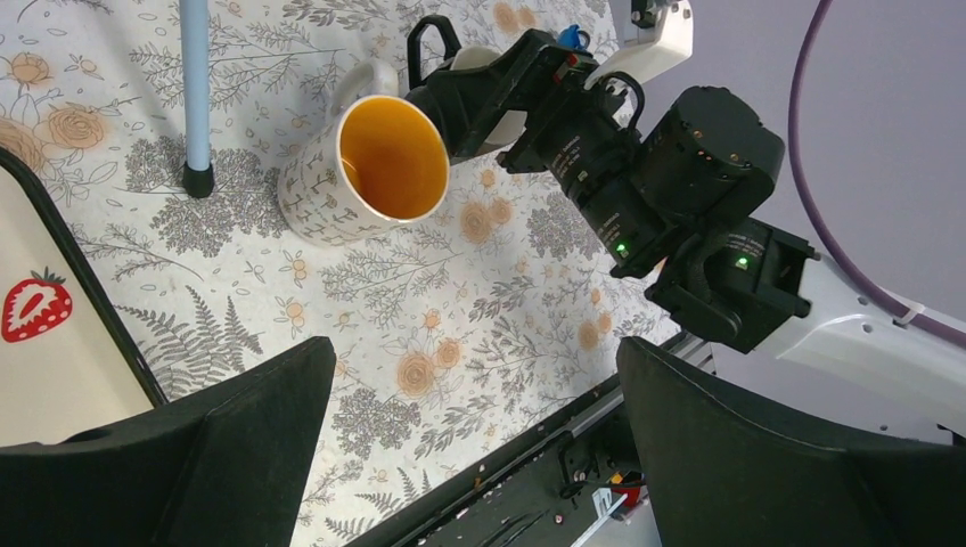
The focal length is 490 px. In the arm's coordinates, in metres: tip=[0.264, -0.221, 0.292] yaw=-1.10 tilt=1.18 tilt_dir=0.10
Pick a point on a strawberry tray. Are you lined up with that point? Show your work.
Strawberry tray: at (79, 384)
Where the gripper would land if lowered straight down: (232, 351)
Gap right in the image ≈ -0.085 m
Gap up in the image ≈ -0.022 m
Image right, in the arm's axes = (cos(yaw), sin(yaw)) = (cos(-1.10), sin(-1.10)) = (0.454, -0.891)
Image up, in the arm's axes = (-sin(yaw), cos(yaw)) = (0.891, 0.454)
Move = gap right × image right + gap up × image up = -0.085 × (0.454, -0.891) + (-0.022) × (0.891, 0.454) = (-0.058, 0.066) m
Target = tip + move = (0.264, -0.221) + (-0.058, 0.066) = (0.206, -0.155) m
Distance to move = √((-0.058)² + 0.066²) = 0.088 m
Lined up (within 0.02 m)? 0.088 ≥ 0.02, so no
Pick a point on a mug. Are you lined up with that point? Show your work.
Mug: at (396, 160)
Where the gripper would land if lowered straight down: (232, 351)
Gap right in the image ≈ 0.091 m
Gap up in the image ≈ 0.150 m
Image right, in the arm's axes = (cos(yaw), sin(yaw)) = (cos(-1.10), sin(-1.10)) = (0.454, -0.891)
Image up, in the arm's axes = (-sin(yaw), cos(yaw)) = (0.891, 0.454)
Move = gap right × image right + gap up × image up = 0.091 × (0.454, -0.891) + 0.150 × (0.891, 0.454) = (0.175, -0.013) m
Target = tip + move = (0.264, -0.221) + (0.175, -0.013) = (0.439, -0.234) m
Distance to move = √(0.175² + (-0.013)²) = 0.175 m
Lined up (within 0.02 m)? 0.175 ≥ 0.02, so no
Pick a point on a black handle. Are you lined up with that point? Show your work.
Black handle: at (451, 40)
Where the gripper would land if lowered straight down: (232, 351)
Gap right in the image ≈ 0.116 m
Gap up in the image ≈ 0.248 m
Image right, in the arm's axes = (cos(yaw), sin(yaw)) = (cos(-1.10), sin(-1.10)) = (0.454, -0.891)
Image up, in the arm's axes = (-sin(yaw), cos(yaw)) = (0.891, 0.454)
Move = gap right × image right + gap up × image up = 0.116 × (0.454, -0.891) + 0.248 × (0.891, 0.454) = (0.274, 0.009) m
Target = tip + move = (0.264, -0.221) + (0.274, 0.009) = (0.538, -0.212) m
Distance to move = √(0.274² + 0.009²) = 0.274 m
Lined up (within 0.02 m)? 0.274 ≥ 0.02, so no
